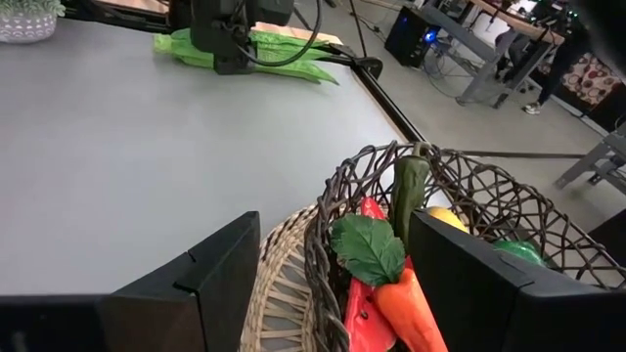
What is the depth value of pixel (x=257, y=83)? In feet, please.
1.8 ft.
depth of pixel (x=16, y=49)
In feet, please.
1.4 ft.
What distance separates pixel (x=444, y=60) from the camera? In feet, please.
11.6 ft.
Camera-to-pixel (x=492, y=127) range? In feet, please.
9.7 ft.
